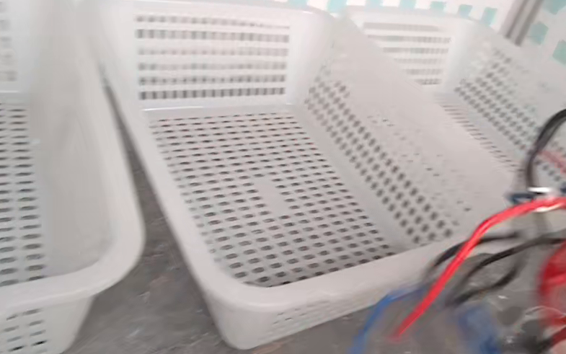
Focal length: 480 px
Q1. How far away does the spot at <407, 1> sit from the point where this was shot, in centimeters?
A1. I'd say 70.7 cm.

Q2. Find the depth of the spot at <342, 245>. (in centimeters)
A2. It's 43.4 cm away.

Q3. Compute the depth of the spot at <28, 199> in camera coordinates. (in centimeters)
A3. About 39.6 cm from the camera.

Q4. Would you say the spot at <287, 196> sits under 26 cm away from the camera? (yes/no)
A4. no

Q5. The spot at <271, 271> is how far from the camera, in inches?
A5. Estimated at 15.5 in.

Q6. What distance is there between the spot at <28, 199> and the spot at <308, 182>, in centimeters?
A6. Best guess: 24.2 cm.

